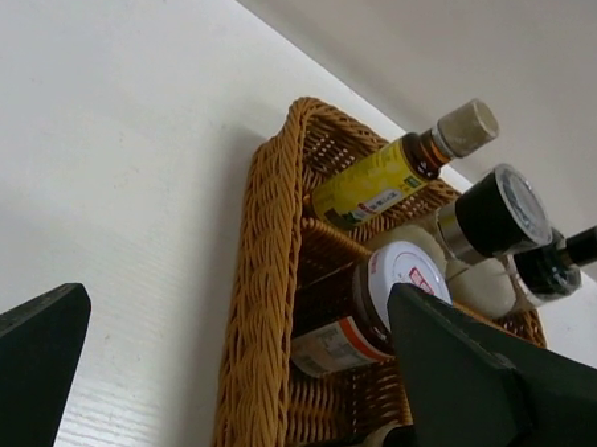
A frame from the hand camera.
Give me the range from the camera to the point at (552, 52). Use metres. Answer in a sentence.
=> The distance from the camera to the point at (552, 52) is 0.561 m.
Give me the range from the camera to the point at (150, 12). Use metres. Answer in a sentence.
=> The distance from the camera to the point at (150, 12) is 0.413 m.
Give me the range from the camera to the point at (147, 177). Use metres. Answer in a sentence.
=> The distance from the camera to the point at (147, 177) is 0.334 m.
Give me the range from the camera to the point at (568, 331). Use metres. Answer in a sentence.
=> The distance from the camera to the point at (568, 331) is 0.683 m.
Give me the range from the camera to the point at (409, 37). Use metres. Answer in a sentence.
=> The distance from the camera to the point at (409, 37) is 0.560 m.
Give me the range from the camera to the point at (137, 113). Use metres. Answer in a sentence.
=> The distance from the camera to the point at (137, 113) is 0.355 m.
